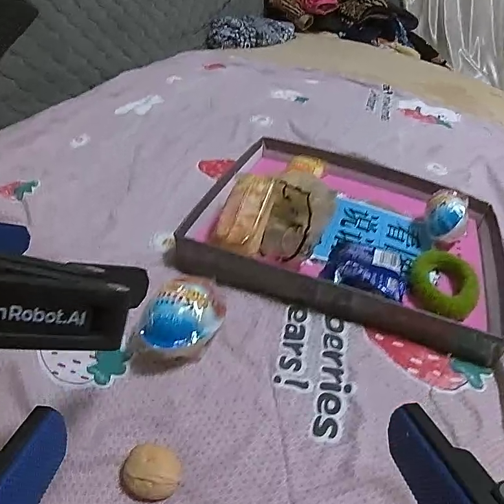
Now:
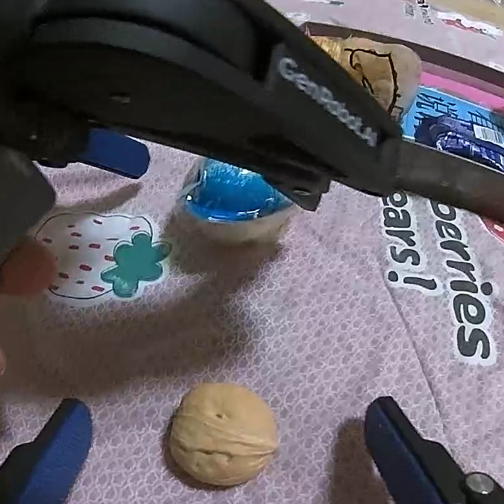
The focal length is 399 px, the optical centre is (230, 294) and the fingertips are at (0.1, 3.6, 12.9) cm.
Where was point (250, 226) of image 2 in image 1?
[179, 349]
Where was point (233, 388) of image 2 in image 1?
[161, 446]
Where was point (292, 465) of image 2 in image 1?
[190, 492]
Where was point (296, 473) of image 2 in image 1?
[192, 497]
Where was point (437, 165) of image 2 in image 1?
[331, 291]
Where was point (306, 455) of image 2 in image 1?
[198, 487]
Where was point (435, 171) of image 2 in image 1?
[330, 295]
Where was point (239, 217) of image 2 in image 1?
[172, 344]
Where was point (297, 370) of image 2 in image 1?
[200, 438]
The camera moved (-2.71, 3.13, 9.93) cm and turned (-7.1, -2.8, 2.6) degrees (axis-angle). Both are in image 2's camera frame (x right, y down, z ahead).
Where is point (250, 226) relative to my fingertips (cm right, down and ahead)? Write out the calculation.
In image 1: (179, 349)
Lens distortion: small
Without the rotation = (179, 349) rotated by (7.1, 2.8, -2.6) degrees = (201, 301)
Shift in y = 301 - 226 = 75 px
Pixels from centre = 301 - 294 = 7 px
Depth = (focal length · move down - pixels from centre · move ahead) / shift = (399 · 3.13 - 7 · 9.93) / 75 = (1248.87 - 69.51) / 75 = 1179.36 / 75 = 15.7 cm
Right of the camera = (x - centre x) · depth / focal length = (250 - 230) · 15.7 / 399 = 0.8 cm
Down from the camera = (y - centre y) · depth / focal length = (226 - 294) · 15.7 / 399 = -2.7 cm
From the fingertips = (right, down, depth) - fingertips = (0.8, -2.7, 15.7) - (0.1, 3.6, 12.9) = (0.7, -6.3, 2.8) cm
Between the fingers? no
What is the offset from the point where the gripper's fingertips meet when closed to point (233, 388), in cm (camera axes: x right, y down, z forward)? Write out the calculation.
In image 1: (161, 446)
Lens distortion: too large to triangulate
Estimated depth ≈ 11.9 cm
Right of the camera = (x - centre x) · depth / focal length = (233 - 230) · 11.9 / 399 = 0.1 cm
Down from the camera = (y - centre y) · depth / focal length = (388 - 294) · 11.9 / 399 = 2.8 cm
From the fingertips = (right, down, depth) - fingertips = (0.1, 2.8, 11.9) - (0.1, 3.6, 12.9) = (0.0, -0.8, -1.0) cm
Between the fingers? maybe
